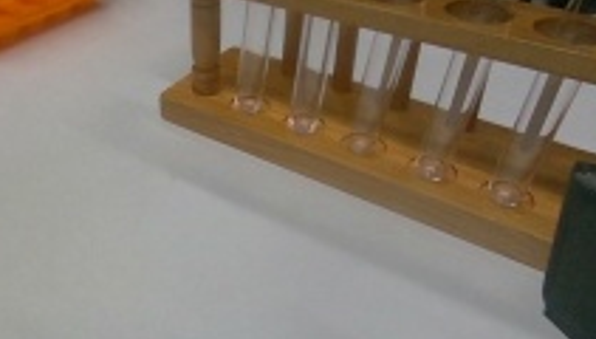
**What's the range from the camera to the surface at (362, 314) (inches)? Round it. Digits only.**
9

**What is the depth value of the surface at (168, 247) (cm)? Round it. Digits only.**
24

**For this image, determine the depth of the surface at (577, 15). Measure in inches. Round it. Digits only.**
9

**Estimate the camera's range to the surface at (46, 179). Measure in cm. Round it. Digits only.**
27

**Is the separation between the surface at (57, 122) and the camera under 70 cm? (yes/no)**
yes

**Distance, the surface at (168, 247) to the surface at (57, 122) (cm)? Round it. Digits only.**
11

